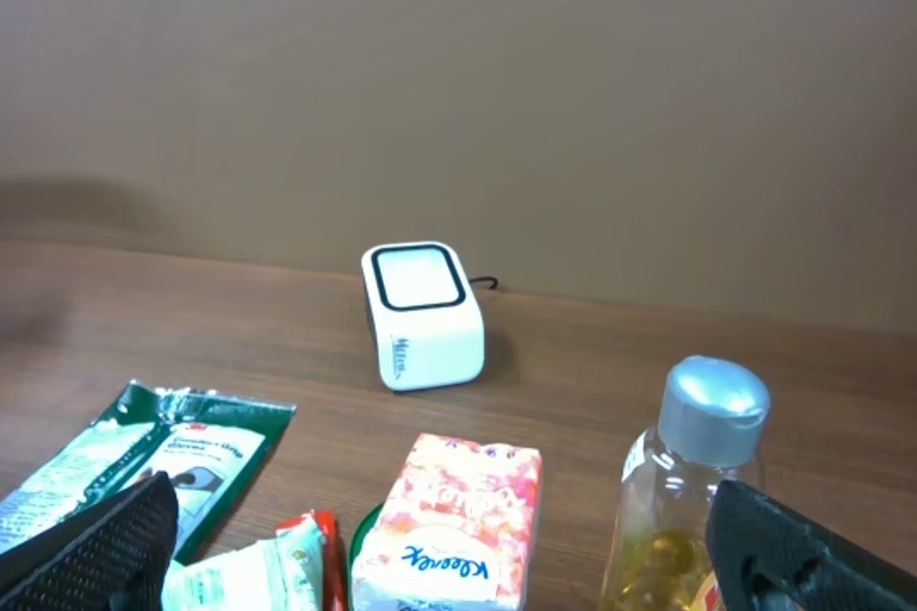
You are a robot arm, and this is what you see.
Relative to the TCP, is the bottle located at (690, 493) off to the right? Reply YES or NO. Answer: YES
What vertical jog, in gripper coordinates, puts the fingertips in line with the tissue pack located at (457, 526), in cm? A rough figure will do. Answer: 7 centimeters down
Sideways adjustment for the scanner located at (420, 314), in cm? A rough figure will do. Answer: 2 centimeters left
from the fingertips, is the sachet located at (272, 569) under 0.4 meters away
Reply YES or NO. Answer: YES
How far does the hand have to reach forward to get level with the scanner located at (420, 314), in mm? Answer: 331 millimeters
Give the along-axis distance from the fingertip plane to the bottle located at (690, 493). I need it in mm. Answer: 66 millimeters
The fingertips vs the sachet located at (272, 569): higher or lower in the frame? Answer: higher
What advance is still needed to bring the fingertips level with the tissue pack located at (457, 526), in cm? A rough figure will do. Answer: 7 centimeters
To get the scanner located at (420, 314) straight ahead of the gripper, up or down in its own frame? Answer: down
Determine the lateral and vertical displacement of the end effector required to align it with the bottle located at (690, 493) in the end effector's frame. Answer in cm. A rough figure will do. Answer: 8 centimeters right / 6 centimeters down
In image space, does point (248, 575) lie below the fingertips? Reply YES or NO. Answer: YES
